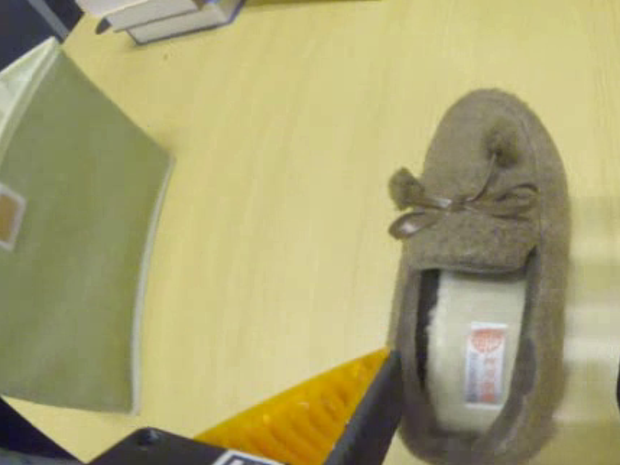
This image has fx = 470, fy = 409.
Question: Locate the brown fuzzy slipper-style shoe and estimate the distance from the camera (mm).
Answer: x=483, y=276, 199 mm

